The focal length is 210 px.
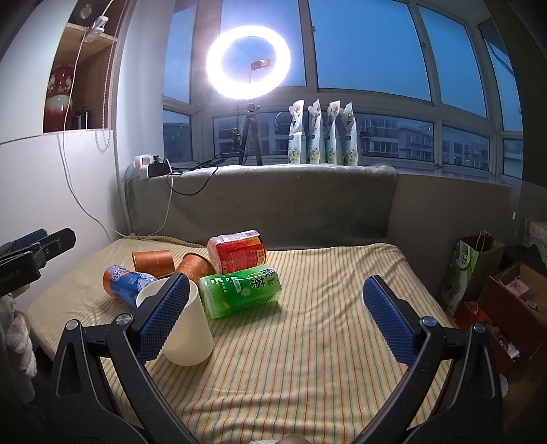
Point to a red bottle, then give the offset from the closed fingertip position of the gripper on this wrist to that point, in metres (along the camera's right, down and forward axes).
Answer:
[238,253], offset (-0.066, 0.029, 0.240)

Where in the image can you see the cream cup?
(181,324)

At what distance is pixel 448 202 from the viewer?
460mm

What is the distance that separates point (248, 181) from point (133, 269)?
14.32 inches

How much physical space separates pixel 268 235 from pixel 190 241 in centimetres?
23.5

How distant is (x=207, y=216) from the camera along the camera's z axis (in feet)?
1.848

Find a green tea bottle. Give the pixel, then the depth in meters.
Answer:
[241, 294], 0.281 meters

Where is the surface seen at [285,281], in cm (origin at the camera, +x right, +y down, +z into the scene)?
(2.1, 12.1, 37.7)

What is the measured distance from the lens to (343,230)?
532 millimetres

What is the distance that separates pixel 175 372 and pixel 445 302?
2.506ft

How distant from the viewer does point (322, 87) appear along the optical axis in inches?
43.90

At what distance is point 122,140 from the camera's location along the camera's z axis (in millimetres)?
589

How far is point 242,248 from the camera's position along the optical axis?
0.376 m

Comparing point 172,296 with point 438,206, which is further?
point 438,206

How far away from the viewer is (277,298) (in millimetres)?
319

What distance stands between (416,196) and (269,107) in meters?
1.035

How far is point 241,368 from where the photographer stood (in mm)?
196

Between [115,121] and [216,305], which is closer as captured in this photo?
[216,305]

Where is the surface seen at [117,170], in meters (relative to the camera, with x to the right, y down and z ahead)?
(-0.567, -0.165, 0.591)
